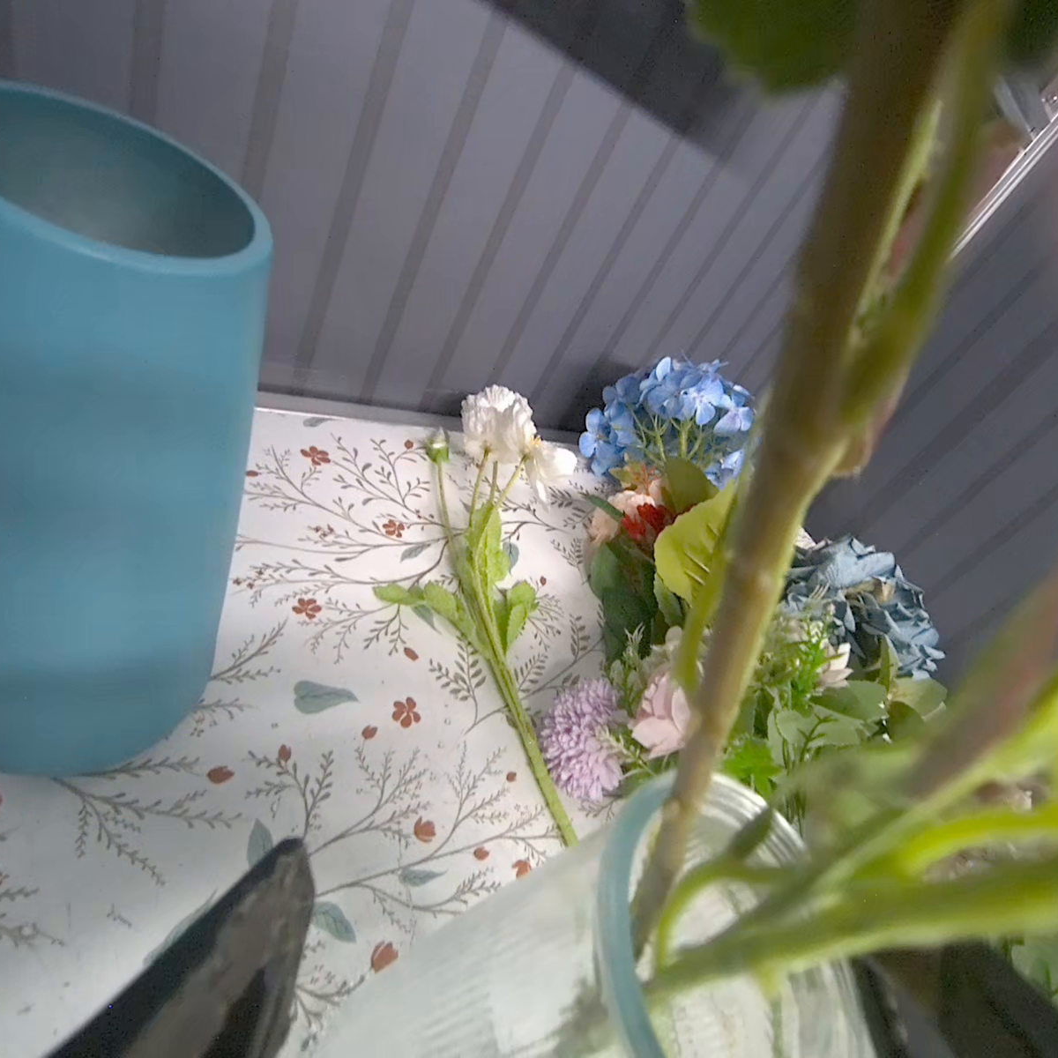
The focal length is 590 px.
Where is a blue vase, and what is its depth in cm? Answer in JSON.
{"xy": [76, 438], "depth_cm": 14.8}
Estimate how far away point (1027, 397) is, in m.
0.659
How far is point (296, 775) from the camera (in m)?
0.283
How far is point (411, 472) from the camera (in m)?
0.466
